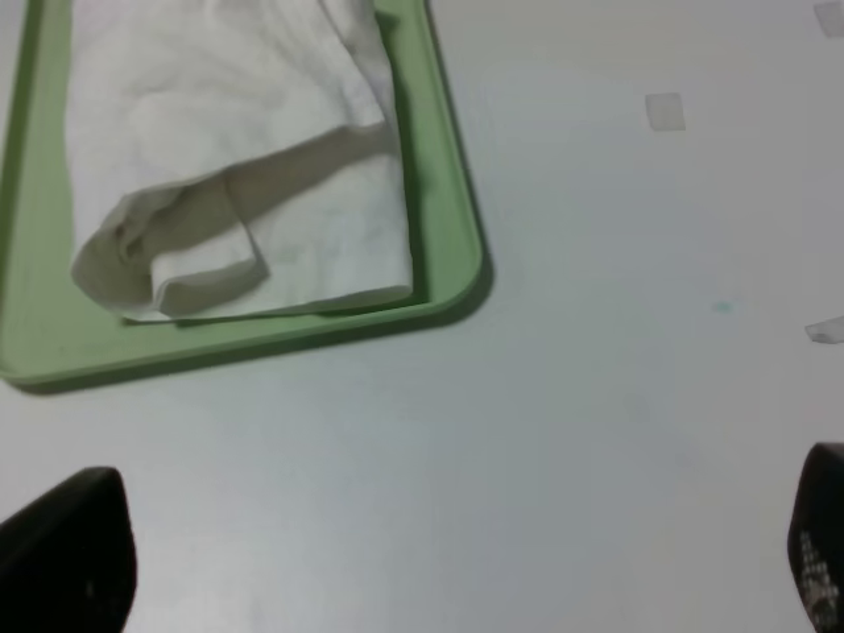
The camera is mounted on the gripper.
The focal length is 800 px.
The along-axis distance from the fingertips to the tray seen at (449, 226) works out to 32.5 cm.
